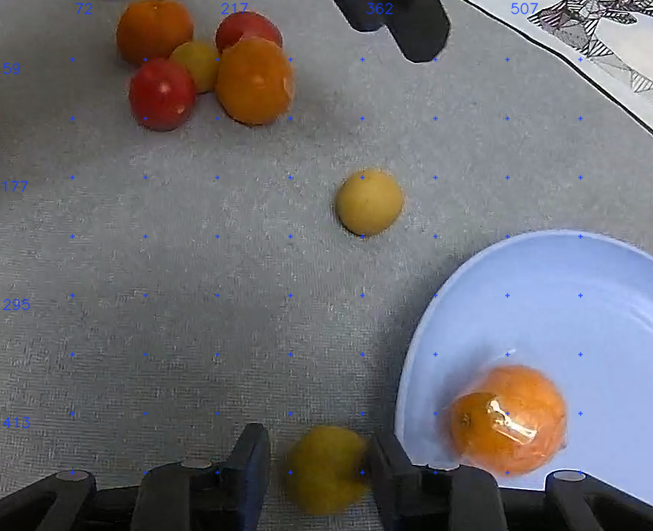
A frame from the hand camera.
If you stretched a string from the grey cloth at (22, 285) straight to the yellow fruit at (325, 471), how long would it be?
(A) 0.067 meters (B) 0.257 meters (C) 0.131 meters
(C) 0.131 meters
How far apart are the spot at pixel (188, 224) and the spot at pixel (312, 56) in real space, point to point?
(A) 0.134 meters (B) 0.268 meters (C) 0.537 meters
(A) 0.134 meters
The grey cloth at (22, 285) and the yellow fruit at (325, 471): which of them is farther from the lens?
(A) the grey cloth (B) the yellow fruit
(A) the grey cloth
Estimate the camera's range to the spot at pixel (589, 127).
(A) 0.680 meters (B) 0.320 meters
(B) 0.320 meters
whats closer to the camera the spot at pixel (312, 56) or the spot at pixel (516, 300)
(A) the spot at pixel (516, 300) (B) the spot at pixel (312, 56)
(A) the spot at pixel (516, 300)
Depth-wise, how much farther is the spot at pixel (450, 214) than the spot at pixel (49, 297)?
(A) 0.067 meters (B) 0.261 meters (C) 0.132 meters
(A) 0.067 meters
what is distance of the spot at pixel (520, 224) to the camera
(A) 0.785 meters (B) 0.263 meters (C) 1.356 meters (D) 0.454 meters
(B) 0.263 meters
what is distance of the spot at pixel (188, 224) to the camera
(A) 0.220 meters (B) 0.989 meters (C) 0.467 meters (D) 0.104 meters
(A) 0.220 meters
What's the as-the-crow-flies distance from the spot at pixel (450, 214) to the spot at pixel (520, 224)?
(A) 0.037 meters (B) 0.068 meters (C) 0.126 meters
(A) 0.037 meters
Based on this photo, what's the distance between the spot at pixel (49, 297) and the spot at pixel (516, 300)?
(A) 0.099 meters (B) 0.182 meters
(B) 0.182 meters
